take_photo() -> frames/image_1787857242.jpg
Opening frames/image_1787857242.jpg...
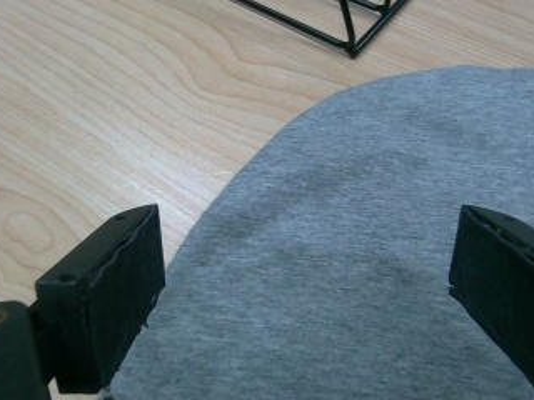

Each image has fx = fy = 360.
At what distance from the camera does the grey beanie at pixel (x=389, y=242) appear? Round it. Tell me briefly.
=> Looks like 13cm.
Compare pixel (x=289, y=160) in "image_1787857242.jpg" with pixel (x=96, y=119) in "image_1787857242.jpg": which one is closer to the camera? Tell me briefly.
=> It looks like pixel (x=289, y=160) in "image_1787857242.jpg" is nearer.
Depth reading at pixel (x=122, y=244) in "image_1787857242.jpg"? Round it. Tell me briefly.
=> I'd say 7cm.
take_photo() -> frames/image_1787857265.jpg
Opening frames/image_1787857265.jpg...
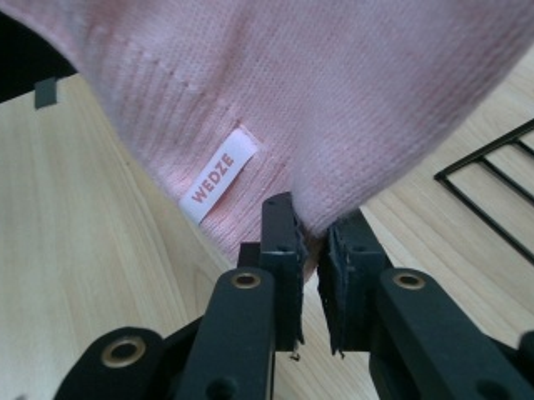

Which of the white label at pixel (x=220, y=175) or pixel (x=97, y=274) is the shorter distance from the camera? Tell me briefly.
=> Pretty sure it's the white label at pixel (x=220, y=175).
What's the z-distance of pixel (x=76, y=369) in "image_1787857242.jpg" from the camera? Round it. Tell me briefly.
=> Pixel (x=76, y=369) in "image_1787857242.jpg" sits about 6cm away.
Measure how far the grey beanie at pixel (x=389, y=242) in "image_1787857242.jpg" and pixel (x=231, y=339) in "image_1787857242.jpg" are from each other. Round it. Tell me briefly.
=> I'd say 6cm.
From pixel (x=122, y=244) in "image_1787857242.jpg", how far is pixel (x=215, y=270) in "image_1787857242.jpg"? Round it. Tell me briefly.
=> Looks like 6cm.
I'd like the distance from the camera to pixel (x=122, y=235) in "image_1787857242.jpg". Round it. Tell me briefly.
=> The camera is 8cm from pixel (x=122, y=235) in "image_1787857242.jpg".
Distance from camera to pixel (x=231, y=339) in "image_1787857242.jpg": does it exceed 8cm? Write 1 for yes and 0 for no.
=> 1
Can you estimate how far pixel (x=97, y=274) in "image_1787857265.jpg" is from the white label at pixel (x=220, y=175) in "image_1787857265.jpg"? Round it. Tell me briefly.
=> About 14cm.
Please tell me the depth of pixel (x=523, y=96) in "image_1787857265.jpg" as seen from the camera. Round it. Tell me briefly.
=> That's 27cm.
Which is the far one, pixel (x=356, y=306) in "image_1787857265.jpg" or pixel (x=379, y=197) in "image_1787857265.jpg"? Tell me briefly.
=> That's pixel (x=379, y=197) in "image_1787857265.jpg".
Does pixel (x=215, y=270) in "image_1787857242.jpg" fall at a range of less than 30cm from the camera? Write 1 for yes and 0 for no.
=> 1
